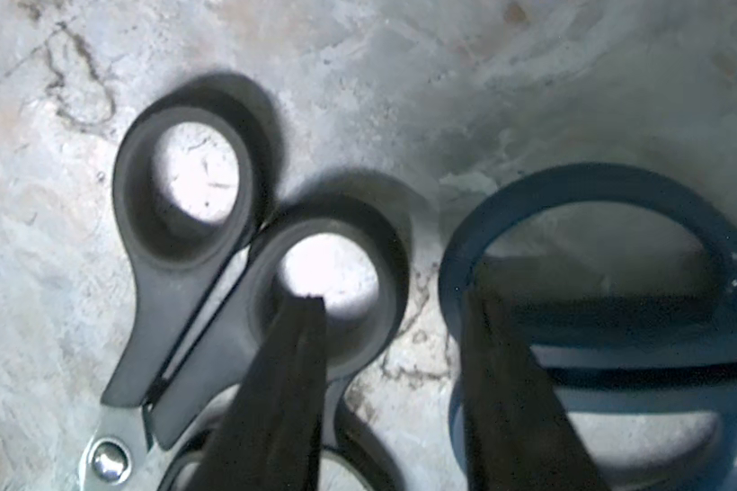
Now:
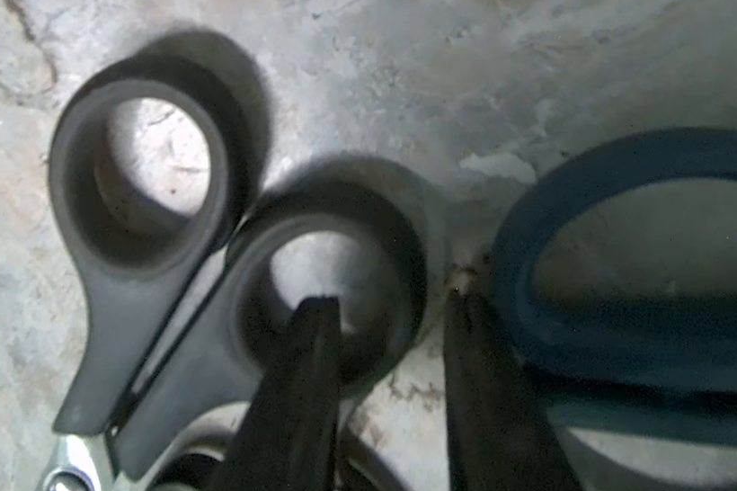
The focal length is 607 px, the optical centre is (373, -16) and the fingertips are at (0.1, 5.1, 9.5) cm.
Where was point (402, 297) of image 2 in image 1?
[388, 290]
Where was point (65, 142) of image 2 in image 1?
[126, 158]
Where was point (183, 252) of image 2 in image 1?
[215, 249]
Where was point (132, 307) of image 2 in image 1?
[172, 296]
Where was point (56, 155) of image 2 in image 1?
[118, 168]
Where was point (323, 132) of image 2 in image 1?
[330, 154]
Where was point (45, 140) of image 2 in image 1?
[105, 159]
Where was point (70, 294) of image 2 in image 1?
[115, 292]
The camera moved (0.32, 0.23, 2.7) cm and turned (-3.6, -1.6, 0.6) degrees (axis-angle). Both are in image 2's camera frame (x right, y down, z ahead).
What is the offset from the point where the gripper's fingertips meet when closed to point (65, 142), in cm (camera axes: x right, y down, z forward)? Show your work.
In image 1: (126, 158)
Lens distortion: small
With the camera's turn undone = (126, 158) rotated by (3.6, 1.6, -0.6) degrees = (151, 118)
Shift in x = 151 - 65 = 86 px
Pixels from centre = 151 - 373 = -222 px
Depth = (focal length × move right - pixels from centre × move ahead) / shift = (607 × 0.32 - (-222) × 2.7) / 86 = (194.24 - (-599.4)) / 86 = 793.64 / 86 = 9.2 cm
Right of the camera = (x - centre x) × depth / focal length = (65 - 373) × 9.2 / 607 = -4.7 cm
Down from the camera = (y - centre y) × depth / focal length = (142 - (-16)) × 9.2 / 607 = 2.4 cm
Offset = (right, down, depth) - fingertips = (-4.7, 2.4, 9.2) - (0.1, 5.1, 9.5) = (-4.8, -2.7, -0.3) cm
Would the fingertips close on that exact spot? no
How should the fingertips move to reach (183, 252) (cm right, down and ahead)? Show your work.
In image 1: (215, 249)
Lens distortion: small
With the camera's turn undone = (215, 249) rotated by (3.6, 1.6, -0.6) degrees = (239, 205)
Shift in x = 239 - 183 = 56 px
Pixels from centre = 239 - 373 = -134 px
Depth = (focal length × move right - pixels from centre × move ahead) / shift = (607 × 0.32 - (-134) × 2.7) / 56 = (194.24 - (-361.8)) / 56 = 556.04 / 56 = 9.9 cm
Right of the camera ≈ -3.1 cm
Down from the camera ≈ 4.1 cm
Offset = (right, down, depth) - fingertips = (-3.1, 4.1, 9.9) - (0.1, 5.1, 9.5) = (-3.2, -1.0, 0.4) cm
Would the fingertips close on that exact spot? maybe
